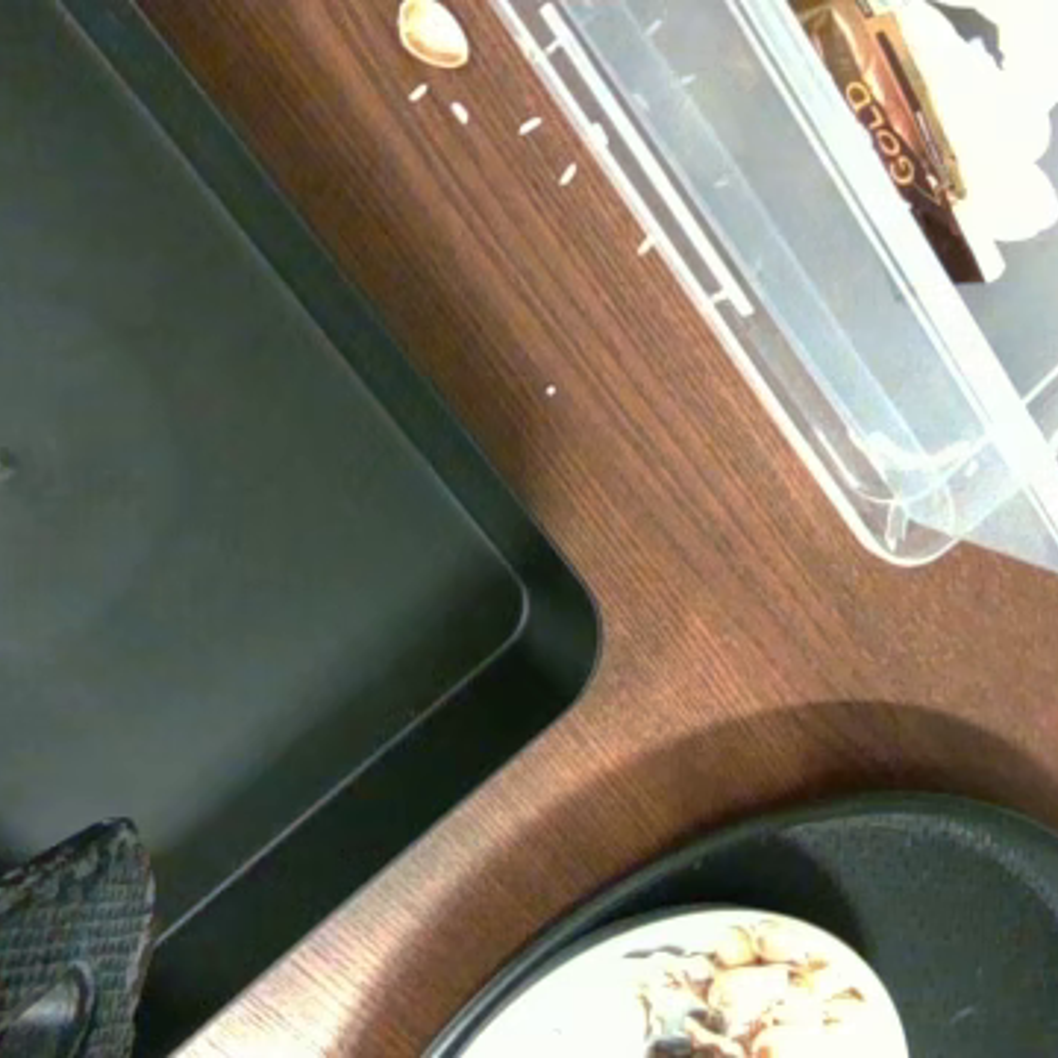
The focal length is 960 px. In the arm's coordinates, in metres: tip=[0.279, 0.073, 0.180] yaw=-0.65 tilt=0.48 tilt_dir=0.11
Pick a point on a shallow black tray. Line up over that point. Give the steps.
Shallow black tray: pixel (121, 568)
Going straight down, the gripper lands at: (384, 564)
Offset right in the image ≈ -0.068 m
Offset up in the image ≈ 0.002 m
Image right, in the arm's axes = (cos(yaw), sin(yaw)) = (cos(-0.65), sin(-0.65)) = (0.796, -0.605)
Image up, in the arm's axes = (-sin(yaw), cos(yaw)) = (0.605, 0.796)
Move = offset right × image right + offset up × image up = -0.068 × (0.796, -0.605) + 0.002 × (0.605, 0.796) = (-0.053, 0.043) m
Goal = tip + move = (0.279, 0.073) + (-0.053, 0.043) = (0.226, 0.116) m
Length of the move = √((-0.053)² + 0.043²) = 0.068 m
Already lined up (within 0.02 m)? 0.068 ≥ 0.02, so no
